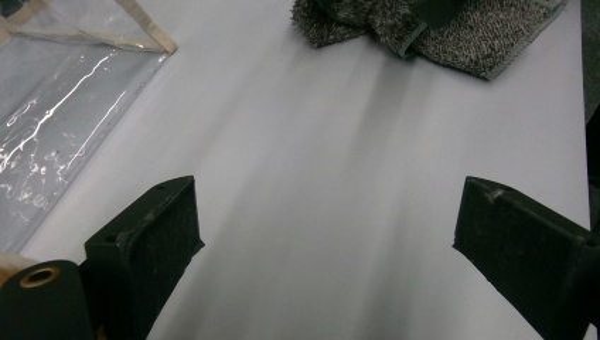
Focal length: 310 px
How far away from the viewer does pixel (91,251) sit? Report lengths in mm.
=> 60
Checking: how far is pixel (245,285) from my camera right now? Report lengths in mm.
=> 161
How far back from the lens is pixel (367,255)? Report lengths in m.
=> 0.159
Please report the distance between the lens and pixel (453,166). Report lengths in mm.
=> 176
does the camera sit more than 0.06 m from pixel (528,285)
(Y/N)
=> Y
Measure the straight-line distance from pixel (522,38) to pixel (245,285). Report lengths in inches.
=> 8.5
